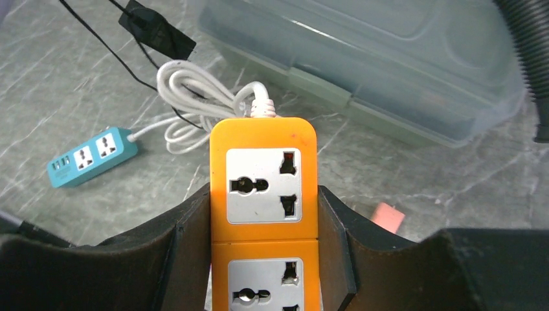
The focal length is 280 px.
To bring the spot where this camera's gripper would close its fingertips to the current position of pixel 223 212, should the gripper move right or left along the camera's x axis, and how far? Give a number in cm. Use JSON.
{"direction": "left", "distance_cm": 2.0}

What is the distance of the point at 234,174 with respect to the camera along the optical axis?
4.98 inches

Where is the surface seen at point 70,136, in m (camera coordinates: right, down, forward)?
(-0.393, -0.033, 0.523)

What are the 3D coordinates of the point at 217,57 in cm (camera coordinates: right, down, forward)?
(-11.7, -18.3, 53.0)

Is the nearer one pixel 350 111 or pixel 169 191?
pixel 350 111

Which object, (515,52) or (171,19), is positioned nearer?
(515,52)

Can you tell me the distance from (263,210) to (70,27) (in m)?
0.657

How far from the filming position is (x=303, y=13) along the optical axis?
0.309 meters

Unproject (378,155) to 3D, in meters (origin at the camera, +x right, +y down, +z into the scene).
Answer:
(0.172, 0.002, 0.488)

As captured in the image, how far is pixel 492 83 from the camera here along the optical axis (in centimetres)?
28.0

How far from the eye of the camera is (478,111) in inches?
11.66

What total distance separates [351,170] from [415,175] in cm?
11.0

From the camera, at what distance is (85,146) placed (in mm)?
485

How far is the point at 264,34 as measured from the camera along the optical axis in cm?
36.2

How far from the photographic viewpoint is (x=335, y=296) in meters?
0.093

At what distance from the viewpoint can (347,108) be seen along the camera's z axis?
1.414 ft

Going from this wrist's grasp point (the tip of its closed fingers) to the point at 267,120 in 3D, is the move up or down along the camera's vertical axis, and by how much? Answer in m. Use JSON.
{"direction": "up", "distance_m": 0.034}

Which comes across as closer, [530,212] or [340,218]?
[340,218]

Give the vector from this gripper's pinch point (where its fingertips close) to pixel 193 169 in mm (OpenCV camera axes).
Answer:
(-149, 9, 353)

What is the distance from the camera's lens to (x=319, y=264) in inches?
4.91

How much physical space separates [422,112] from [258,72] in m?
0.276

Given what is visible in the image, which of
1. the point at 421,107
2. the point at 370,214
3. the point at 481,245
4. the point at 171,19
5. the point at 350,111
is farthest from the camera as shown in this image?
the point at 171,19

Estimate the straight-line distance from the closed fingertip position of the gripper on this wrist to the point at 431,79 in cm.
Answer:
23.9

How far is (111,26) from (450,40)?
0.591 m

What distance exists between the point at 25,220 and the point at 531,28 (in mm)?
772

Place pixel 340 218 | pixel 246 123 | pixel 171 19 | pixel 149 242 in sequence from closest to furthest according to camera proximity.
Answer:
pixel 149 242 < pixel 340 218 < pixel 246 123 < pixel 171 19

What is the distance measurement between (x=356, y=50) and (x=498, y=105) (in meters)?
0.156
